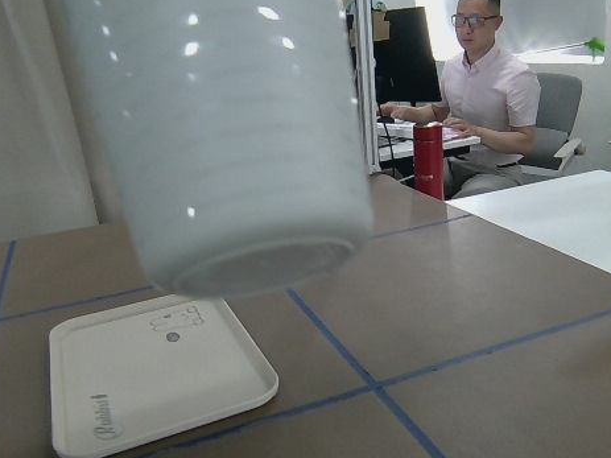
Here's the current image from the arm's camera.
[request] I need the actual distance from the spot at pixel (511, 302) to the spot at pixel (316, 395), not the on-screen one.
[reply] 0.301 m.
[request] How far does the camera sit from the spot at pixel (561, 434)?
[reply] 0.523 m.
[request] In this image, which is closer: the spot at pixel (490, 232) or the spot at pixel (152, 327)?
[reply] The spot at pixel (152, 327).
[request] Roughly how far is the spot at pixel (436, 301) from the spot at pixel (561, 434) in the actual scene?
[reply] 0.289 m.
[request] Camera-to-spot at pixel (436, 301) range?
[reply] 0.793 m.
